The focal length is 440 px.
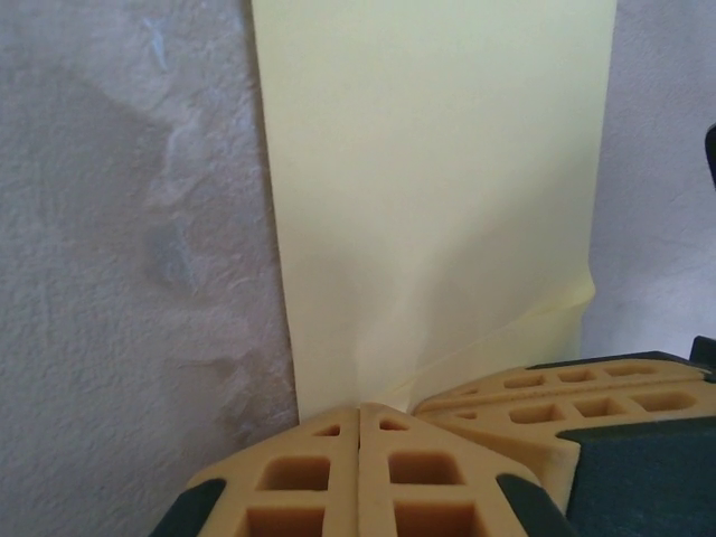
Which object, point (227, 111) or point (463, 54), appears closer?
point (227, 111)

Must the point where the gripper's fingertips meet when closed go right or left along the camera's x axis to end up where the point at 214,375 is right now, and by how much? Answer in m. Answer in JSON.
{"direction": "left", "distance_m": 0.025}

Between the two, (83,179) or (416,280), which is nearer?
(83,179)

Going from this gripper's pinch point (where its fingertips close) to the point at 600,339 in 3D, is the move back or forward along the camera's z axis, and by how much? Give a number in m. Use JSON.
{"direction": "forward", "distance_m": 0.055}

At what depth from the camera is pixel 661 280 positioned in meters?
0.165

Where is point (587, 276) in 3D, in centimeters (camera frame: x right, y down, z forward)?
(7.2, 0.3, 13.4)

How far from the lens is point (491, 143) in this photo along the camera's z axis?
98 mm

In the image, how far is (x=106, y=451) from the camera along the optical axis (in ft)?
0.224

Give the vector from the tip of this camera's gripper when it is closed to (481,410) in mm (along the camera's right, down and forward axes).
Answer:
(28, -2, 3)

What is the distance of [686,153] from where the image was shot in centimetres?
15.0

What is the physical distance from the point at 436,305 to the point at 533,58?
60 mm

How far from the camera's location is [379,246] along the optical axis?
8.8 centimetres

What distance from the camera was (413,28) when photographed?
8.0 cm

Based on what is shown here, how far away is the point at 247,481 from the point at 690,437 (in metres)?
0.069

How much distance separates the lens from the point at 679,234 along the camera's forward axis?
6.43 inches

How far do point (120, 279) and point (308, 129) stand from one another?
0.038 metres

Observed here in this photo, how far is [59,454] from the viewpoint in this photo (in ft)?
0.212

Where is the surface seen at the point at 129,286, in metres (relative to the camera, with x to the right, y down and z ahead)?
(-0.033, 0.003, 0.064)

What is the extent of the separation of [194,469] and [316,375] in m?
0.027

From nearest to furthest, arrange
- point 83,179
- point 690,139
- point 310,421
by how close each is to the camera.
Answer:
point 83,179 → point 310,421 → point 690,139

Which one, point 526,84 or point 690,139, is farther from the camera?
point 690,139

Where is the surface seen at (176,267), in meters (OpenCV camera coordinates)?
(-0.027, 0.000, 0.067)

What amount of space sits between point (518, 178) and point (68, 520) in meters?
0.111

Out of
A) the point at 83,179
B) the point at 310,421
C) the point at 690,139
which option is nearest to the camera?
the point at 83,179

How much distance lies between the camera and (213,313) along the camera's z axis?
0.237ft

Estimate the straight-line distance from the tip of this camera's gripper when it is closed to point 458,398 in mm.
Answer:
26

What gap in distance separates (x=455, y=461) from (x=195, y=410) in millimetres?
44
